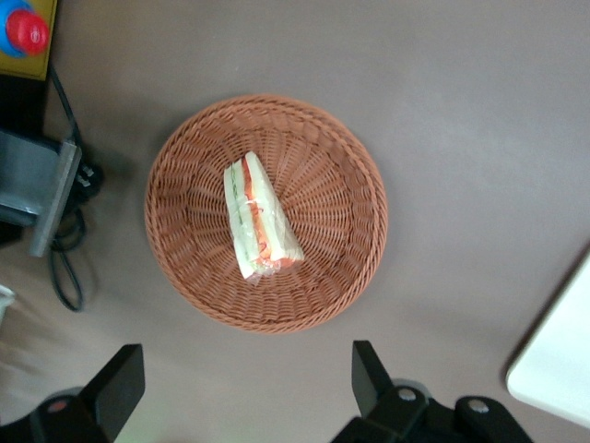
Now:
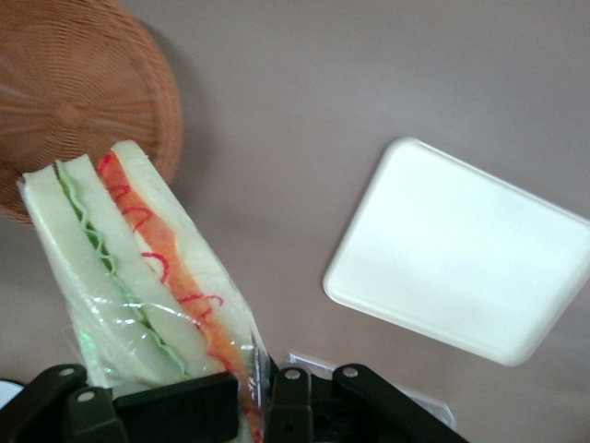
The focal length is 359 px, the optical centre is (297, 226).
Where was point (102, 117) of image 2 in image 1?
[299, 218]
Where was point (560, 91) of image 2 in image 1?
out of view
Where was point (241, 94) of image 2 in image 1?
[438, 193]
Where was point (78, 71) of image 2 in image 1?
[282, 176]
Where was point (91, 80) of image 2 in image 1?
[293, 184]
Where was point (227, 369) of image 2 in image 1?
on the gripper
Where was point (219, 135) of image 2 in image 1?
[411, 232]
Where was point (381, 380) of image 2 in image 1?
on the gripper
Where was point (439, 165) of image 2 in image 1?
out of view
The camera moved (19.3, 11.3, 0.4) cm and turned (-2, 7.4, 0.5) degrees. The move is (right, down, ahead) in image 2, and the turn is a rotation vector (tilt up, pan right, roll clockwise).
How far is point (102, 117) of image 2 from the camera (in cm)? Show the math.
In image 1: (299, 218)
Lens distortion: small
With the camera's turn undone = (299, 218) rotated by (2, -7.4, -0.5) degrees = (252, 206)
Parallax in x = 252 - 102 = 150 px
Pixels from centre = 252 - 297 = -45 px
Depth = (focal length × move right - pixels from centre × move ahead) / parallax = (359 × 19.3 - (-45) × 0.4) / 150 = (6928.7 - (-18)) / 150 = 6946.7 / 150 = 46.3 cm
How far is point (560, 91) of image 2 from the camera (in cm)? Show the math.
In image 1: out of view, so can't triangulate
Depth by eye ≈ 48.3 cm
